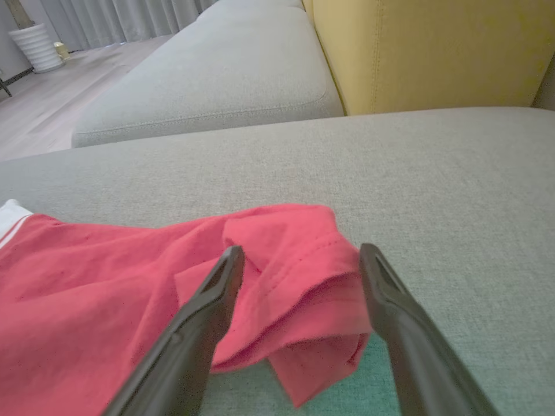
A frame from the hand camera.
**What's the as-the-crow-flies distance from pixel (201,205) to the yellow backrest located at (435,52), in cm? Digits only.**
40.6

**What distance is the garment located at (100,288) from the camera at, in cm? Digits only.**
16.0

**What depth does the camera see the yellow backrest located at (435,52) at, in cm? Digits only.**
41.4

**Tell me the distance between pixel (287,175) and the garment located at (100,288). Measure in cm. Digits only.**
17.2

